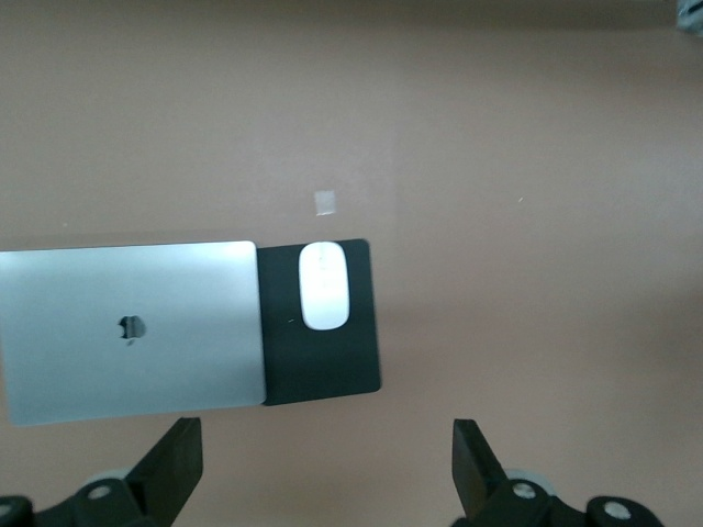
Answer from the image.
[request] Jaw opening for the white mouse at pixel <323, 260>?
(A) 104 mm
(B) 177 mm
(C) 61 mm
[reply] (C) 61 mm
[request] In three-dimensional space, how far apart are the silver laptop at pixel <113, 332> and the white mouse at pixel <323, 260>?
(A) 422 mm
(B) 270 mm
[reply] (B) 270 mm
[request] What is the length of the white mouse at pixel <323, 260> at its widest or tallest, whichever is longer?
(A) 198 mm
(B) 115 mm
(C) 588 mm
(D) 341 mm
[reply] (B) 115 mm
[request] At what distance from the camera does the white mouse at pixel <323, 260> appear?
(A) 190 mm
(B) 112 mm
(C) 552 mm
(D) 324 mm
[reply] (C) 552 mm
